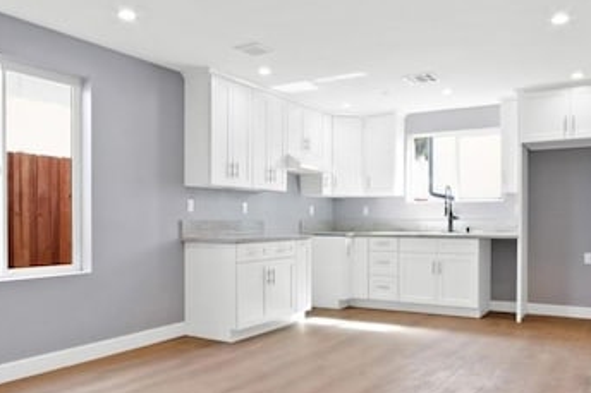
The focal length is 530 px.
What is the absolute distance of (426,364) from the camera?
3.85 meters

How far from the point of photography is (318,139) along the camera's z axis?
21.3 feet

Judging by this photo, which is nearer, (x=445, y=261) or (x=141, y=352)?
(x=141, y=352)

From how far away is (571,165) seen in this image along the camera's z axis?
19.0 ft

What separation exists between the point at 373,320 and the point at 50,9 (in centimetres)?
409

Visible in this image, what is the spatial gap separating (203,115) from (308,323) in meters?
2.37

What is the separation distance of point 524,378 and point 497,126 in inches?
138

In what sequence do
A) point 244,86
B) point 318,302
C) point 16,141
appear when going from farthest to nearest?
1. point 318,302
2. point 244,86
3. point 16,141

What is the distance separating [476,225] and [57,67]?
4.71 m

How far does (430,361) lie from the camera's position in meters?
3.95

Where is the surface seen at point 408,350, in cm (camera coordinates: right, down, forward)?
(93, 128, 427)

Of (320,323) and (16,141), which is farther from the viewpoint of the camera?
(320,323)

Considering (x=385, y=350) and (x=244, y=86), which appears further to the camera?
(x=244, y=86)

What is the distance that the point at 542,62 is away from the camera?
454 cm

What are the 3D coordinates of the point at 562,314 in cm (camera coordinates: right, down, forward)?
(299, 133, 574)

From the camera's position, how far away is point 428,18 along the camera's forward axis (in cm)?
359

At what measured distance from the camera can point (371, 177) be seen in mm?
6763

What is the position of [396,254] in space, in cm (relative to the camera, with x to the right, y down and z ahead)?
(119, 69, 615)

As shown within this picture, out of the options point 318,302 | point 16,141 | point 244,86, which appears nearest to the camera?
point 16,141

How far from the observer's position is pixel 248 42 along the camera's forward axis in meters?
4.17

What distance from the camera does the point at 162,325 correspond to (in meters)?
4.72

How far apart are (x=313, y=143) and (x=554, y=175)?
278 cm

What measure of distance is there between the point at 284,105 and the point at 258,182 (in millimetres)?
1011
